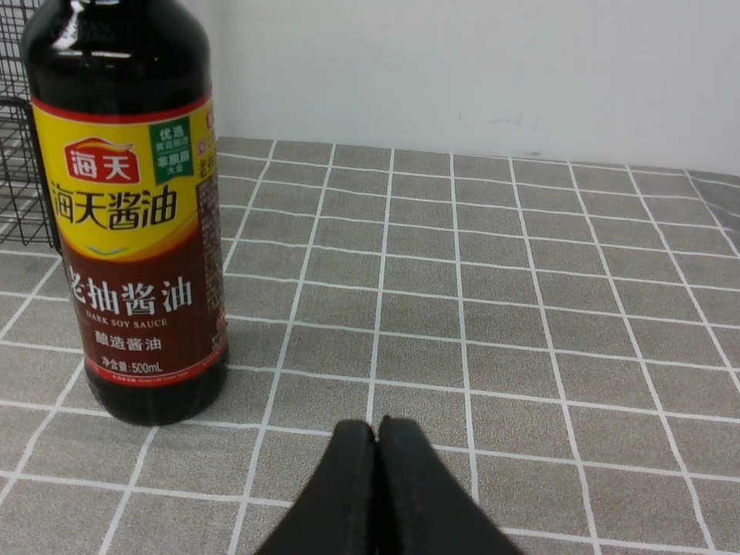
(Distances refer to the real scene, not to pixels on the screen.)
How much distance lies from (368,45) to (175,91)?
1.133ft

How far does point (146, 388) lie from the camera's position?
30.6 centimetres

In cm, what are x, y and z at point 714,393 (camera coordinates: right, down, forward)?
(18.2, 6.1, 37.4)

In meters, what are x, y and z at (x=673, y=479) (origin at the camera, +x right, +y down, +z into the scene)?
(0.139, 0.093, 0.325)

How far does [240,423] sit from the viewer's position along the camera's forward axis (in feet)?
1.096

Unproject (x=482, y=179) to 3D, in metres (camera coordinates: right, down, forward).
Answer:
(0.090, -0.079, 0.564)

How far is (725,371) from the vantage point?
38.9 centimetres

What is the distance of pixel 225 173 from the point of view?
1.795ft

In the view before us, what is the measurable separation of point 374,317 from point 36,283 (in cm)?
20.2

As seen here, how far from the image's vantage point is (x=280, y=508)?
0.296m

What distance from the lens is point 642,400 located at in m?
0.366

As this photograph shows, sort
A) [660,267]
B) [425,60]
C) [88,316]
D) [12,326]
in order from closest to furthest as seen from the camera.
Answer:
[88,316] → [12,326] → [660,267] → [425,60]

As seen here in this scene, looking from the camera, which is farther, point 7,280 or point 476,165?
point 476,165

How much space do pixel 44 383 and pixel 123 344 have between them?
0.284ft

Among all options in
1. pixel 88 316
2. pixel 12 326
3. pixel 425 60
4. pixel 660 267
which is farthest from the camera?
pixel 425 60

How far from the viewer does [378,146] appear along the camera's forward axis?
0.603m

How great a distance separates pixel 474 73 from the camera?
1.842 ft

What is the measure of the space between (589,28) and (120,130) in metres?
0.414

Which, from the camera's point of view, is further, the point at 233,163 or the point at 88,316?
the point at 233,163

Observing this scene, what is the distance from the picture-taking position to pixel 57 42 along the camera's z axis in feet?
0.730

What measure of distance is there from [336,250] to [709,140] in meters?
0.330

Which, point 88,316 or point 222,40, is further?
point 222,40

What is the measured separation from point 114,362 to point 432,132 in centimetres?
37.4
